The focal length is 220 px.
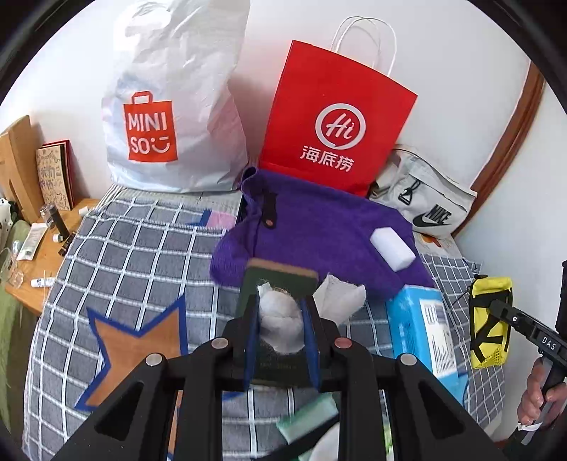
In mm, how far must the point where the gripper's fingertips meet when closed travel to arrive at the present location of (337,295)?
37

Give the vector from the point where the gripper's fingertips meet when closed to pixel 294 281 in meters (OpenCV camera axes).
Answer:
(0.015, 0.000, 0.087)

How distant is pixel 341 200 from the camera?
1.341 feet

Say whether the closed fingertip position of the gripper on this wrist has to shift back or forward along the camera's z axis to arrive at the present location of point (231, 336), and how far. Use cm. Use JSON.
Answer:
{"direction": "back", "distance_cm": 4.7}

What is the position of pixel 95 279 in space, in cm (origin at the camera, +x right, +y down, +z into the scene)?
(-23.7, 4.3, 20.2)

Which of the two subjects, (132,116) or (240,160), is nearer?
(132,116)

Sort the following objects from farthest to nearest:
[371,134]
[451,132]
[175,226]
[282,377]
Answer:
1. [451,132]
2. [371,134]
3. [175,226]
4. [282,377]

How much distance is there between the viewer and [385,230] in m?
0.374

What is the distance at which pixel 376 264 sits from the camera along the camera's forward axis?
0.350m

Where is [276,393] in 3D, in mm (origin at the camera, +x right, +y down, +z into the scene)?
(-3, 156, 194)

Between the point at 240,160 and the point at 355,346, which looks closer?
the point at 355,346

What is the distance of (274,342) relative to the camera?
11.0 centimetres

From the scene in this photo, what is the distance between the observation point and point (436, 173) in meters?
0.377

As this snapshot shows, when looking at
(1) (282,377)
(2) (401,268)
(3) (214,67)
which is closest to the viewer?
(1) (282,377)

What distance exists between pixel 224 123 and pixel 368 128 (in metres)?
0.232

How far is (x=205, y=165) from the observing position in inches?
11.46

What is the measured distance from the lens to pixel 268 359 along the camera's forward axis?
16.1 centimetres

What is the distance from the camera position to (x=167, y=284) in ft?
0.776

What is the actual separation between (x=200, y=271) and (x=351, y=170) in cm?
31.2

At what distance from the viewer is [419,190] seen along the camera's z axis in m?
0.398

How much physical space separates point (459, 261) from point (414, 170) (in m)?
0.309

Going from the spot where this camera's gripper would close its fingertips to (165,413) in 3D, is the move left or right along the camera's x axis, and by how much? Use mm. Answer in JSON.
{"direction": "left", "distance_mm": 38}

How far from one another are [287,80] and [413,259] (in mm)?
368

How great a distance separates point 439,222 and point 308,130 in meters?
0.398

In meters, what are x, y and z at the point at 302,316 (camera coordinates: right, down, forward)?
(0.012, 0.037, 0.112)

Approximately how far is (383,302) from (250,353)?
290 mm
